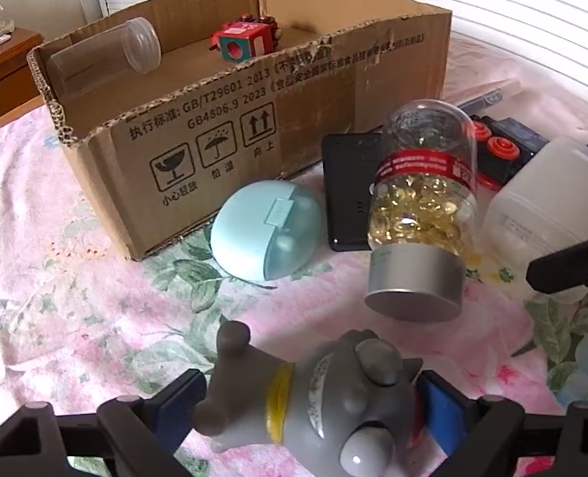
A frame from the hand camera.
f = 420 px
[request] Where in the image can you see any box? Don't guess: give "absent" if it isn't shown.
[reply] (261, 136)
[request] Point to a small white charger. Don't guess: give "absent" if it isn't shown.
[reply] absent
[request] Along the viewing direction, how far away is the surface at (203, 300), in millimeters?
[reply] 188
